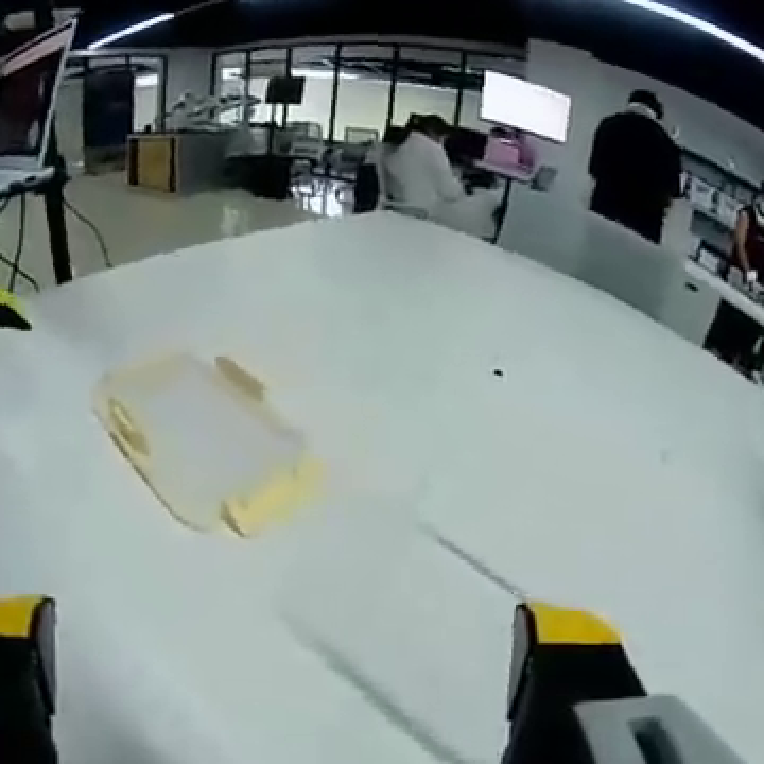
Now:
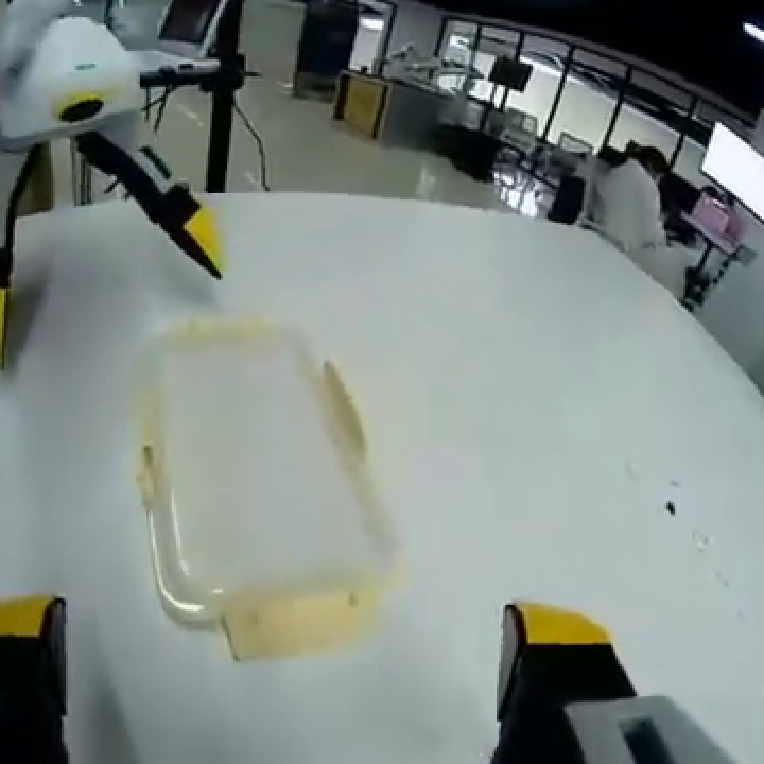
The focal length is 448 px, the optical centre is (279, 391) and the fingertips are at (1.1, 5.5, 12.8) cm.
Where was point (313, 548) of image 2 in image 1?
[257, 458]
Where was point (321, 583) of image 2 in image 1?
[272, 473]
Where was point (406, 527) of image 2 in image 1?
[309, 428]
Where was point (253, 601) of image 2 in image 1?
[235, 498]
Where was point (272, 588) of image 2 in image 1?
[243, 487]
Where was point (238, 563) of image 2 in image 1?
[214, 484]
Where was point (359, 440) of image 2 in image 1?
[256, 390]
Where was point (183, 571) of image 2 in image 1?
[183, 499]
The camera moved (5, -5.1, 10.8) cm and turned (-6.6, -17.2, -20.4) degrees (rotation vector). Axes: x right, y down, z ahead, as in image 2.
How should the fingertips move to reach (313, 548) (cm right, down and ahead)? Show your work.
Match in image 1: (257, 458)
Lens distortion: small
Without the rotation = (257, 458) rotated by (6.6, 17.2, 20.4) degrees = (377, 420)
Shift in y = 420 - 548 = -128 px
Pixels from centre = 420 - 391 = 29 px
Depth = (focal length * move down - pixels from centre * move ahead) / shift = (448 * (-5.1) - 29 * 10.8) / (-128) = (-2284.8 - 313.2) / (-128) = -2598 / (-128) = 20.3 cm
Right of the camera ≈ 1.6 cm
Down from the camera ≈ 7.4 cm
Offset = (right, down, depth) - fingertips = (1.6, 7.4, 20.3) - (1.1, 5.5, 12.8) = (0.5, 1.9, 7.5) cm
Between the fingers? no
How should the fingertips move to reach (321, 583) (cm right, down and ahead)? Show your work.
Match in image 1: (272, 473)
Lens distortion: too large to triangulate
Estimated depth ≈ 18.3 cm
Right of the camera ≈ 1.9 cm
Down from the camera ≈ 8.4 cm
Offset = (right, down, depth) - fingertips = (1.9, 8.4, 18.3) - (1.1, 5.5, 12.8) = (0.8, 2.9, 5.5) cm
Between the fingers? no
